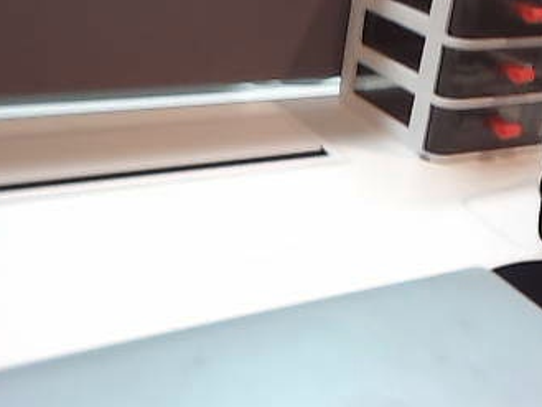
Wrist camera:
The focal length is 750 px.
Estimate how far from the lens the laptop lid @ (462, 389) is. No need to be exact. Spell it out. three hundred forty-five millimetres
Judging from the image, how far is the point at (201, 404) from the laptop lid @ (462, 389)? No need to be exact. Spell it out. one hundred eighteen millimetres
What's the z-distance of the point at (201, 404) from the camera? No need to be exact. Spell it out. three hundred nineteen millimetres
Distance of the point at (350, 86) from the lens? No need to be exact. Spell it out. seven hundred twenty-six millimetres
